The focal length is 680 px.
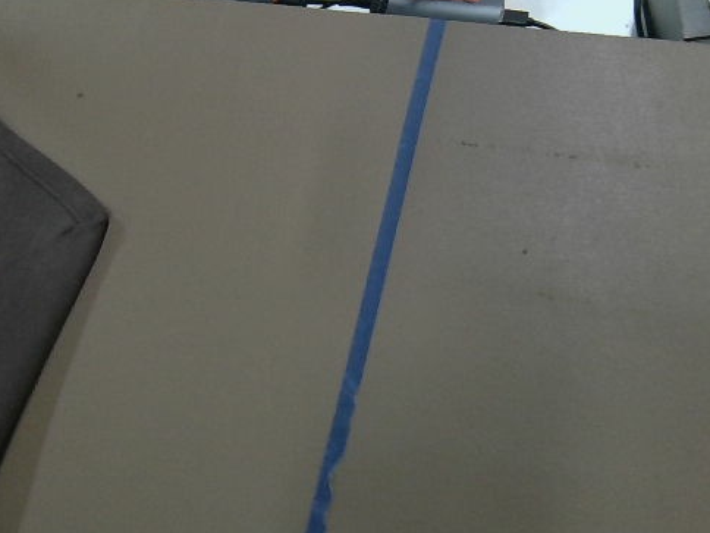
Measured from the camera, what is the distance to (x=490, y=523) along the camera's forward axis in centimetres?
32.7

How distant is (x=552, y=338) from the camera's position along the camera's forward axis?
0.344 metres

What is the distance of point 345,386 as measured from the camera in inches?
14.11

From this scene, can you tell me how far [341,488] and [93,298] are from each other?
0.591 feet

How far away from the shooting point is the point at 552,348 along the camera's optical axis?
0.343 meters

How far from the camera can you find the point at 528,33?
15.42 inches

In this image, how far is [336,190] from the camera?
0.389 metres

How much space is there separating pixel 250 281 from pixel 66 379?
116 mm

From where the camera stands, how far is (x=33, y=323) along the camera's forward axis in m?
0.402

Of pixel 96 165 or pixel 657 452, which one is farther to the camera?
pixel 96 165

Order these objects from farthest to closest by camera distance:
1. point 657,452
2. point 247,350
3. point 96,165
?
point 96,165 → point 247,350 → point 657,452

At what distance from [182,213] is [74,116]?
4.12 inches

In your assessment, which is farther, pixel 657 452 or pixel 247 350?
pixel 247 350

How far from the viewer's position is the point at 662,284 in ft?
1.116

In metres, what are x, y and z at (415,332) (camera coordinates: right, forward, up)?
(0.032, 0.359, -0.035)

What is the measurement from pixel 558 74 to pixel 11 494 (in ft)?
1.250

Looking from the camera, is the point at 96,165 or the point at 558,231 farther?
the point at 96,165

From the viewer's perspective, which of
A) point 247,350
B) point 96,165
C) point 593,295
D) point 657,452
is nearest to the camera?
point 657,452

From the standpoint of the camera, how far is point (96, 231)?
410 millimetres

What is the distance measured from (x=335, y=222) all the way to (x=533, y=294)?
116 millimetres

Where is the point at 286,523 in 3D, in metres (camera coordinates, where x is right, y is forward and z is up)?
(-0.034, 0.346, -0.129)

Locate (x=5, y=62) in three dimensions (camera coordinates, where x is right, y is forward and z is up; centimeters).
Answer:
(-23.1, 45.9, 13.5)

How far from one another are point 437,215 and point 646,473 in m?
0.167
